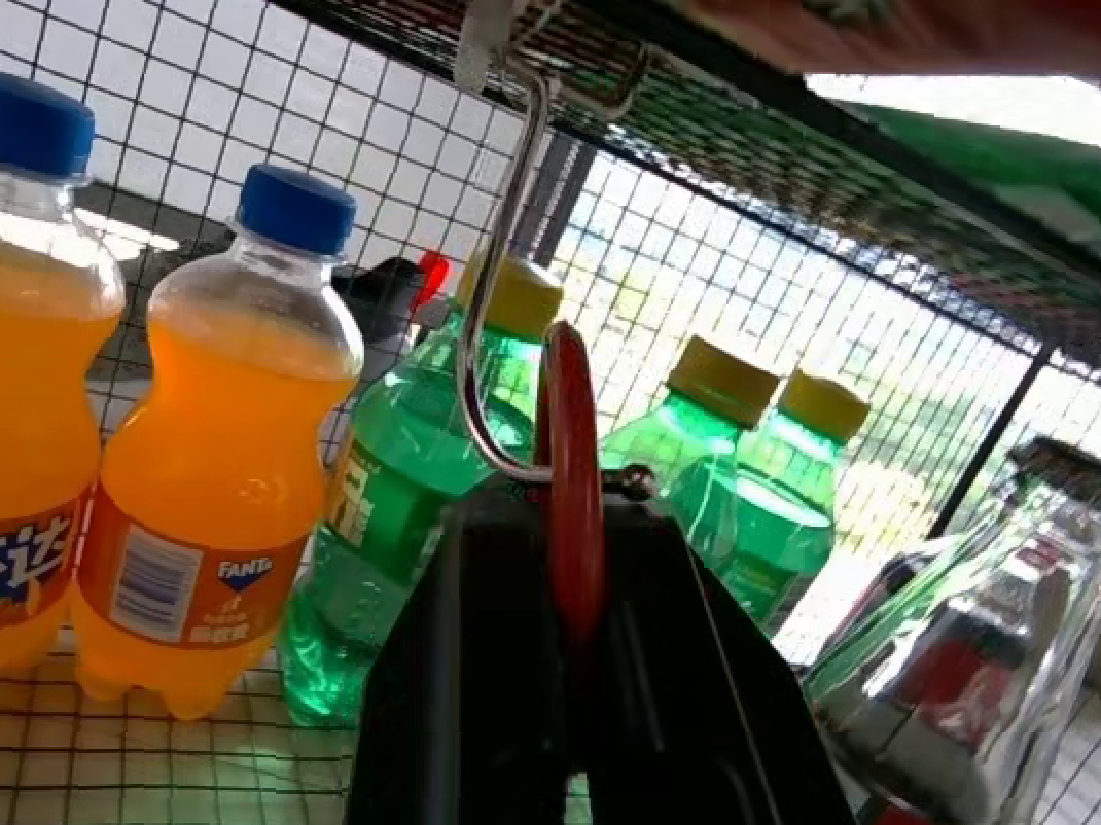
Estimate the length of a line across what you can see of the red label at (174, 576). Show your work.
Actual size ≈ 5.6 cm
Opposite edges: (82, 554), (282, 602)
Apparent size = √((282 − 82)² + (602 − 554)²) = 206 px
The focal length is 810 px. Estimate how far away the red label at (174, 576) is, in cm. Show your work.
Distance from the camera = focal length × actual size / apparent size = 810 × 5.6 / 206 = 22.0 cm
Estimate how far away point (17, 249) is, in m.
0.18
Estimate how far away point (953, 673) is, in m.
0.16
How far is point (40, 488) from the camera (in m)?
0.20
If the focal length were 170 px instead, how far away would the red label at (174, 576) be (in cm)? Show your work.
Distance from the camera = focal length × actual size / apparent size = 170 × 5.6 / 206 = 4.6 cm
